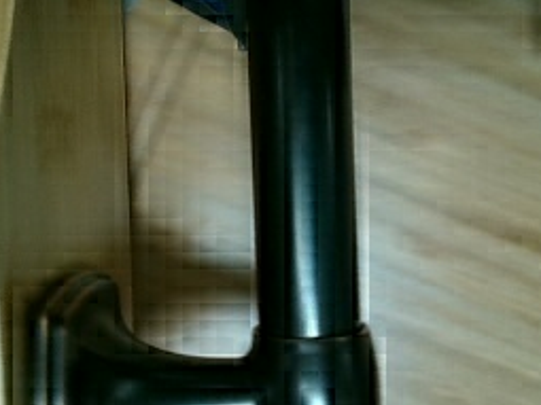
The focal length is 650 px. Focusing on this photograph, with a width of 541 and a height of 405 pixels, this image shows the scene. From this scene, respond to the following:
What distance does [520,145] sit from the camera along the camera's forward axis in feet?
0.669

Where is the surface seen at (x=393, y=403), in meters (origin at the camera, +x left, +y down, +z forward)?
(-0.039, 0.063, 0.208)

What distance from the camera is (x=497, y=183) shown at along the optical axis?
0.671 feet

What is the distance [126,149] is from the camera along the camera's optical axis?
19.7 cm

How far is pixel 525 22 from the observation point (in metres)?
0.202

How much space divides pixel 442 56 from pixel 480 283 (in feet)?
0.238

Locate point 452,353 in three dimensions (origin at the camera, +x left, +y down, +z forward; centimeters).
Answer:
(-5.7, 4.7, 20.7)

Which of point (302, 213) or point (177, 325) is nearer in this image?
point (302, 213)

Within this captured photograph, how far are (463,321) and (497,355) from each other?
0.015 m

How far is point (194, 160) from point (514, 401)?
4.97 inches

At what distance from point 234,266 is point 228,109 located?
4.9cm

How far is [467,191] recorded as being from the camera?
205 mm

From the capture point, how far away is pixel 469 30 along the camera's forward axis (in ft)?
0.664

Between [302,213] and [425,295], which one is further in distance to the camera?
[425,295]

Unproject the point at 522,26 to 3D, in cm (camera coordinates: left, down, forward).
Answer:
(-7.9, -5.5, 20.2)

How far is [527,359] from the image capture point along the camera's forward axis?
8.14 inches

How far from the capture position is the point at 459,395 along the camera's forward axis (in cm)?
20.8

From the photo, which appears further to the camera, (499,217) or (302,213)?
(499,217)

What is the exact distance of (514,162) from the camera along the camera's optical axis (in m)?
0.204

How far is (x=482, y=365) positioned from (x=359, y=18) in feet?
0.381
